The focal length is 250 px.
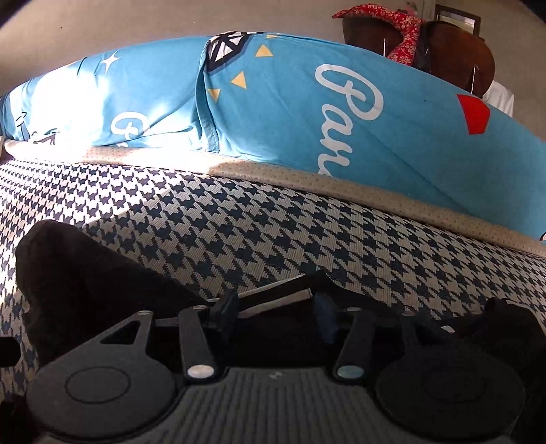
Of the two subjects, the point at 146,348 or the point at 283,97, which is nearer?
the point at 146,348

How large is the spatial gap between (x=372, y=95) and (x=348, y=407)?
289 mm

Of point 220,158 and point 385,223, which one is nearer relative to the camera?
point 385,223

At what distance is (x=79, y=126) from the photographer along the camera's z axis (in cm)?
29.8

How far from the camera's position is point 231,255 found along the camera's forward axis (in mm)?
191

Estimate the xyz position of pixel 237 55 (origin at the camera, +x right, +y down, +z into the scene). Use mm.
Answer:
(-44, -214, 242)

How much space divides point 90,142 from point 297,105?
0.32 meters

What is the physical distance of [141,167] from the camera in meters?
0.28

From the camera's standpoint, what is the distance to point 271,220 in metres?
0.23

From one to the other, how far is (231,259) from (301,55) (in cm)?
23.7

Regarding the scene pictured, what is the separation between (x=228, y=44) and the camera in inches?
9.44

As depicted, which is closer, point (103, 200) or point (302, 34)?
point (103, 200)

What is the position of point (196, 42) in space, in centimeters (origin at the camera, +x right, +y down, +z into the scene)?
(-10.1, -25.0, 24.4)

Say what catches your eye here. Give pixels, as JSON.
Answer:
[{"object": "beige dotted band", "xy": [273, 174]}, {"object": "red cloth", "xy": [409, 37]}]

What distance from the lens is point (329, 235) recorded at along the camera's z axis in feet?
0.71

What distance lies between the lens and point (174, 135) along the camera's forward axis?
11.37 inches

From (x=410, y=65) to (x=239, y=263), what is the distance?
100.8cm

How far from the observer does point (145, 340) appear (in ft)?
0.22
